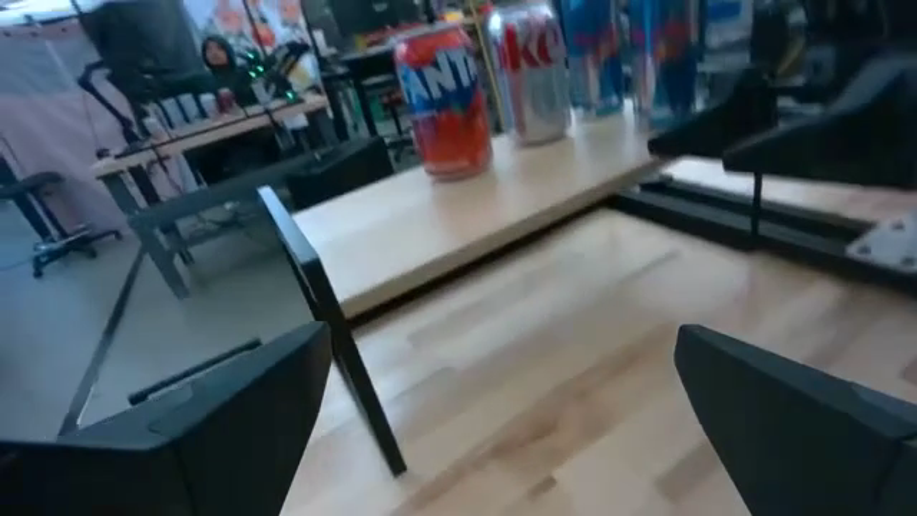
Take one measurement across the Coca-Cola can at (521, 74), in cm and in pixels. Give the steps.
Actual size ≈ 6.4 cm
Opposite edges: (496, 79), (565, 67)
Apparent size = √((565 - 496)² + (79 - 67)²) = 70 px
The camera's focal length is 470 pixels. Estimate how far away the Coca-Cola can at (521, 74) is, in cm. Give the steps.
Distance = focal length × actual size / apparent size = 470 × 6.4 / 70 = 43.0 cm
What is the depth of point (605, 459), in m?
0.314
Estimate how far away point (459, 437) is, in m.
0.358
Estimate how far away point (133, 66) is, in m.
3.121
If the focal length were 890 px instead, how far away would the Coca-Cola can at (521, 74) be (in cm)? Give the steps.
Distance = focal length × actual size / apparent size = 890 × 6.4 / 70 = 81.4 cm
